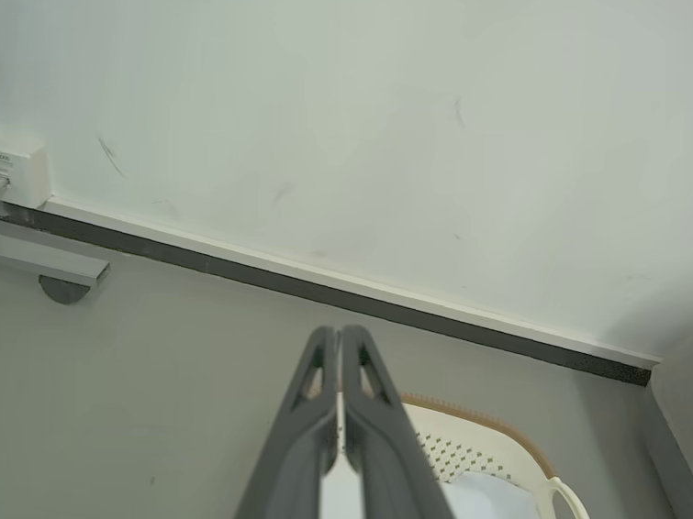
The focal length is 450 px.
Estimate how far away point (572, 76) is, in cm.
53.8
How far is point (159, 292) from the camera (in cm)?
73.1
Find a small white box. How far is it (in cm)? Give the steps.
Location: (11, 154)
Edge pixels: (8, 129), (19, 205)
Size in pixels = sqrt((19 - 8)^2 + (205 - 129)^2) = 77 px
Actual size: about 11.4 cm
Depth = focal length * actual size / size in pixels = 450 * 11.4 / 77 = 66.6 cm
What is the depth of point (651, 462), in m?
0.71
